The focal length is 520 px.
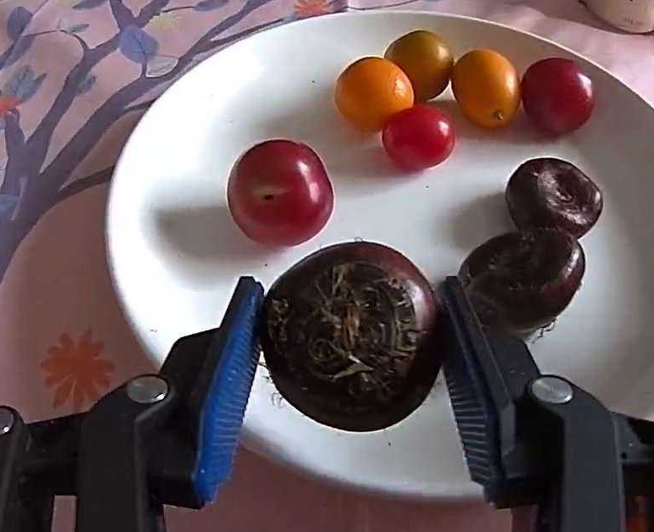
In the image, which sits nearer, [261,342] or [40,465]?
[40,465]

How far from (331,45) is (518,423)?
24.1cm

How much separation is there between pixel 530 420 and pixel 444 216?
0.489 ft

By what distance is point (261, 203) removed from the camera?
0.605 feet

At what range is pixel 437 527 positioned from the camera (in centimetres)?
15.2

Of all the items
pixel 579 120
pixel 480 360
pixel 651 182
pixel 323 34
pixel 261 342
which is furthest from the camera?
pixel 323 34

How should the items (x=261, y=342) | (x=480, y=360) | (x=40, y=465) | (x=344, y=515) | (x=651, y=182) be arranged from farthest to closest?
(x=651, y=182)
(x=344, y=515)
(x=261, y=342)
(x=480, y=360)
(x=40, y=465)

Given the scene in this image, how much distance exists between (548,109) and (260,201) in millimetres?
148

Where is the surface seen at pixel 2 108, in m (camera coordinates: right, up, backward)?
(-0.211, 0.090, -0.278)

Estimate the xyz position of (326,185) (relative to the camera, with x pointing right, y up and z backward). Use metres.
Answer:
(0.000, 0.030, -0.193)

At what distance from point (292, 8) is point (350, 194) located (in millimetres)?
188

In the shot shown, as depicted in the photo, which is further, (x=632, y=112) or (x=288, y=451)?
(x=632, y=112)

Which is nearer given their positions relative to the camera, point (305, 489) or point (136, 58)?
point (305, 489)

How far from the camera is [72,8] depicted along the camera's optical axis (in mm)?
344

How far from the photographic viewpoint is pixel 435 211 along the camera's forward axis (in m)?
0.22

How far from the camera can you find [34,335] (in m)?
0.19

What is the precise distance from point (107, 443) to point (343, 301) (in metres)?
0.06

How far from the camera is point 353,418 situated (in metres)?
0.10

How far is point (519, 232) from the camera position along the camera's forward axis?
177 millimetres

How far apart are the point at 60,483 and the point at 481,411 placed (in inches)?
2.75

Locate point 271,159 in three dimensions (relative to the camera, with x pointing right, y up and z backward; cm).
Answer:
(-2.0, 3.7, -18.2)

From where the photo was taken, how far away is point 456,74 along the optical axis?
0.24m

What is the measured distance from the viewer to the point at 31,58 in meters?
0.31
